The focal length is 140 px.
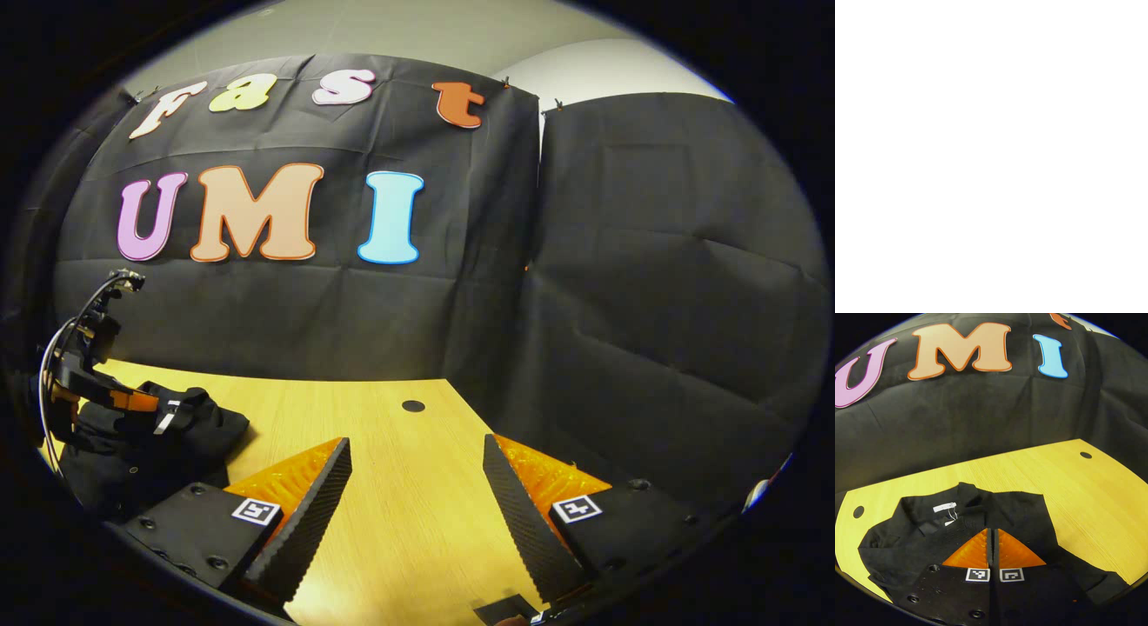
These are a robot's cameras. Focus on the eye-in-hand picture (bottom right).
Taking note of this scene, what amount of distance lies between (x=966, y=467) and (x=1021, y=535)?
0.967ft

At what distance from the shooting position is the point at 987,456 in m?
0.484

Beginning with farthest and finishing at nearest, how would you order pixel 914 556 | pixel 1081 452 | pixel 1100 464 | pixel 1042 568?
1. pixel 1081 452
2. pixel 1100 464
3. pixel 914 556
4. pixel 1042 568

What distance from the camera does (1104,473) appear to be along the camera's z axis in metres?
0.361

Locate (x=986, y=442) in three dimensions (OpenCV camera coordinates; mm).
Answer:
(-19, -111, 497)

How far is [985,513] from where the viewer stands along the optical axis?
0.261 meters

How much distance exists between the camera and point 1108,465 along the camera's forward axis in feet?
1.324

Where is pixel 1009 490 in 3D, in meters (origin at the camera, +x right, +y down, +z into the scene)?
(0.044, 0.060, 0.333)

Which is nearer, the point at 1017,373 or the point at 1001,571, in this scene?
the point at 1001,571

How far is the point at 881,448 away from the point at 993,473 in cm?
38.9

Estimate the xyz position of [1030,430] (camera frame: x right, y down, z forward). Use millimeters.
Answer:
(164, -188, 541)

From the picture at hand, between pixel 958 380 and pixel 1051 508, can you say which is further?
pixel 958 380

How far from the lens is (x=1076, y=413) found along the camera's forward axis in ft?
1.535

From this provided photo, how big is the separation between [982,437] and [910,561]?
0.461 metres

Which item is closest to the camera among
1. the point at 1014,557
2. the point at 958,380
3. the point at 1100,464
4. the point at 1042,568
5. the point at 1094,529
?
the point at 1042,568

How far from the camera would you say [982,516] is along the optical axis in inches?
9.90

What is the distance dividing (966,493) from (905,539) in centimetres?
17.3

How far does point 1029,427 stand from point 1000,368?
0.297 m

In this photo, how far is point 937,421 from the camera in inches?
15.20

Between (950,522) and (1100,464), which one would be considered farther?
(1100,464)

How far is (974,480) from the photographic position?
0.377 m

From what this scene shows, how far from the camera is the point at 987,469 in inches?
16.36

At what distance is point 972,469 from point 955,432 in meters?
0.155
